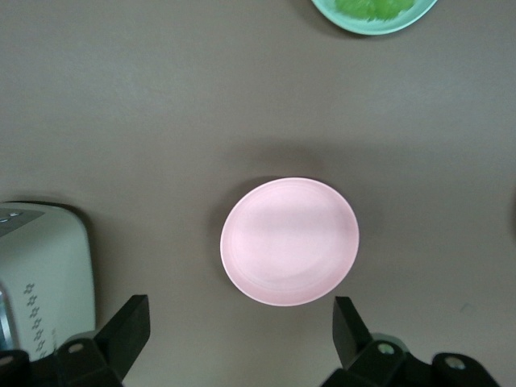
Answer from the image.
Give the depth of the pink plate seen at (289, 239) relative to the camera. In camera coordinates, the pink plate seen at (289, 239) has a depth of 46.8 centimeters.
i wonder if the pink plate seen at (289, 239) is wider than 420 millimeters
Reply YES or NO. NO
